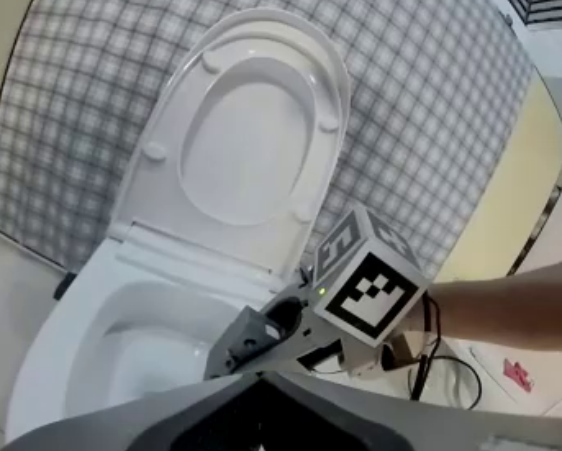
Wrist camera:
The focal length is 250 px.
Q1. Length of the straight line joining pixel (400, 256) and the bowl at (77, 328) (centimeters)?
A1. 33.4 centimeters

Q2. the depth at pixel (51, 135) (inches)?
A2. 22.2 inches

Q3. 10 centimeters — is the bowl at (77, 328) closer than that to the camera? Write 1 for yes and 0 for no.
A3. 0

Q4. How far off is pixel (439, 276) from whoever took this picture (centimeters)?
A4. 111.7 centimeters

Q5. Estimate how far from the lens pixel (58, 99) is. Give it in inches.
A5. 21.3 inches

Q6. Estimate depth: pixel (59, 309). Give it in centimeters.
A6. 22.0 centimeters

